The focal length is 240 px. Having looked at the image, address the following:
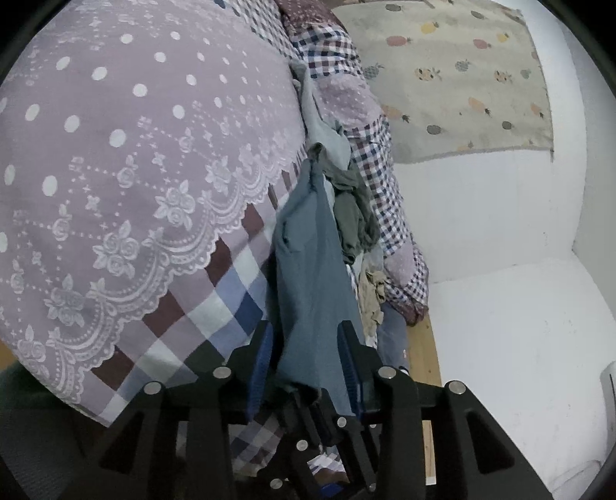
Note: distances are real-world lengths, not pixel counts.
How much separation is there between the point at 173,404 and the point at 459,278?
2.181 m

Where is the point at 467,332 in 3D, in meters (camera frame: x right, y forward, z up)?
(1.183, 1.355, -0.477)

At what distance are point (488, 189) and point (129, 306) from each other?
186.7 cm

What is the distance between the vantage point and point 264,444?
0.197 meters

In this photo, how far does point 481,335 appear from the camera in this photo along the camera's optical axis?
4.231 feet

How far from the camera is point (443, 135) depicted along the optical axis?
108.5 cm

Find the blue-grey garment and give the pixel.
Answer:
(312, 277)

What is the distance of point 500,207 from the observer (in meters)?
1.269

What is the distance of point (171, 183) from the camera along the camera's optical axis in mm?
107

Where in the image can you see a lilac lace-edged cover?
(135, 154)

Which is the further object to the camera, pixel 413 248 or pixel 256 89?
pixel 413 248

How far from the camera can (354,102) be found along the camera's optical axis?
69.5cm

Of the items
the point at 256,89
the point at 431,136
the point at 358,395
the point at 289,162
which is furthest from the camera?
the point at 431,136

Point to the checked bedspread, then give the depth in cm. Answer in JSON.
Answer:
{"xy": [216, 308], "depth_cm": 14.1}

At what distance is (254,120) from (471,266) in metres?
2.064

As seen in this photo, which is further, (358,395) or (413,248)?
(413,248)

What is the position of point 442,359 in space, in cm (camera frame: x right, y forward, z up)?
(93.1, 129.5, -61.8)

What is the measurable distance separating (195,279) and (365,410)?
0.363 feet

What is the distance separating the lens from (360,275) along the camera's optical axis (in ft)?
2.272

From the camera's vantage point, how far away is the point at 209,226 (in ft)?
0.442
